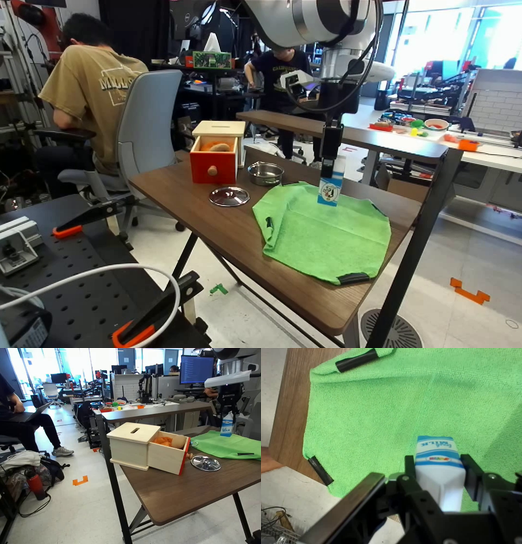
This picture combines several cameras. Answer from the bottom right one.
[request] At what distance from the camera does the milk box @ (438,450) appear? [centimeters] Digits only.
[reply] 17.7
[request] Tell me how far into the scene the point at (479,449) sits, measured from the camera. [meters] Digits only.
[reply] 0.237
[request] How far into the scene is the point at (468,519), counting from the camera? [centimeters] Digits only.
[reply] 8.8
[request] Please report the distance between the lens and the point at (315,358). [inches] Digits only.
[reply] 10.2
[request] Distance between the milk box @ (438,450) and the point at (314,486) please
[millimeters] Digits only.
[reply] 1136
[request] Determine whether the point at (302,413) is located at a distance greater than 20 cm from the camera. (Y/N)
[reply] Y
